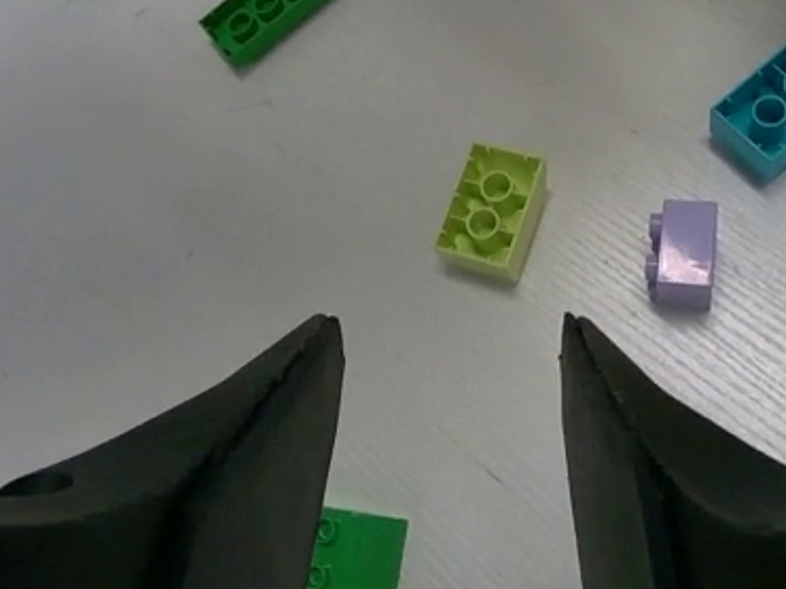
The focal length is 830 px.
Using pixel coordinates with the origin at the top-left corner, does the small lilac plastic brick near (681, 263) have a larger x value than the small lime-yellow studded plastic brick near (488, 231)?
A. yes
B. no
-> A.
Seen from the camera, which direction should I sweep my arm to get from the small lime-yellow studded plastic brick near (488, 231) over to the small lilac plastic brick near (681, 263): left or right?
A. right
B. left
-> A.
